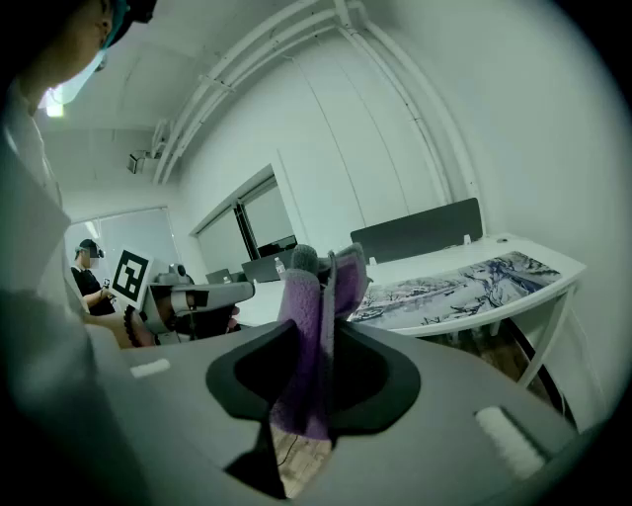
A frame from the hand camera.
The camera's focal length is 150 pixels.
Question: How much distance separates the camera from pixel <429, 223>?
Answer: roughly 75.2 cm

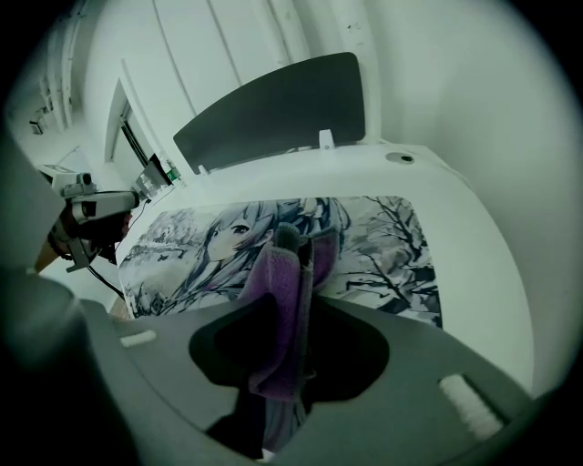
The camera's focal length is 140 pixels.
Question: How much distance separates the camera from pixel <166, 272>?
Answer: roughly 19.8 cm

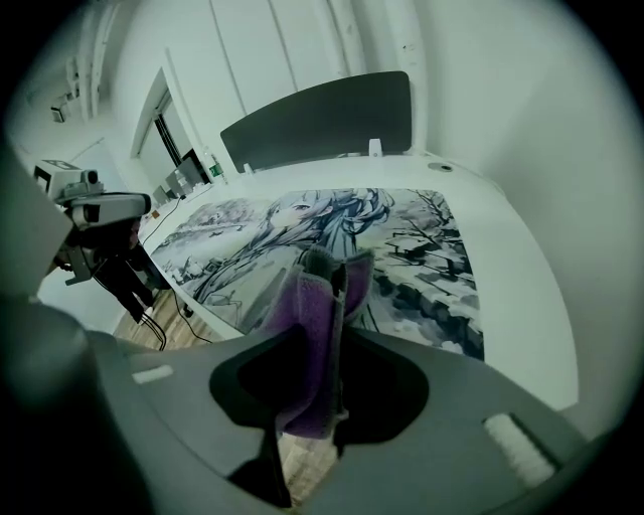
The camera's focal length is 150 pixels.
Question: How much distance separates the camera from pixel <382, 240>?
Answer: roughly 17.9 cm

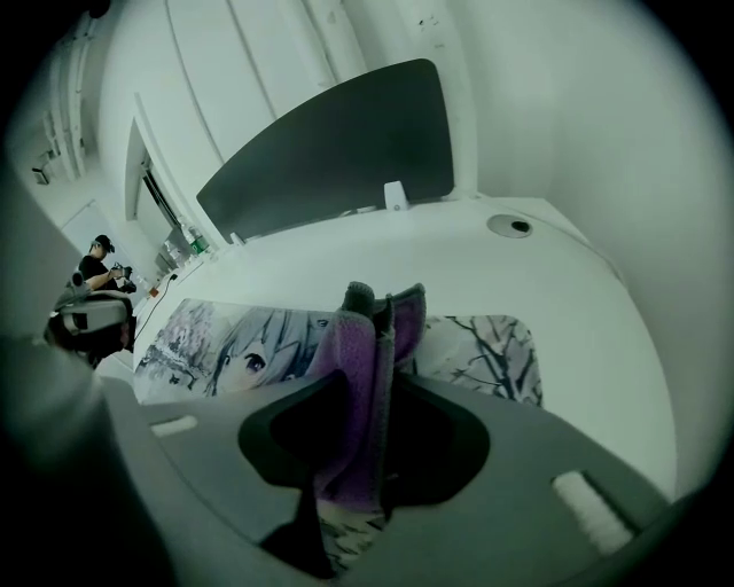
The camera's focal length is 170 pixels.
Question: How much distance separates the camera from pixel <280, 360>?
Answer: roughly 15.7 cm

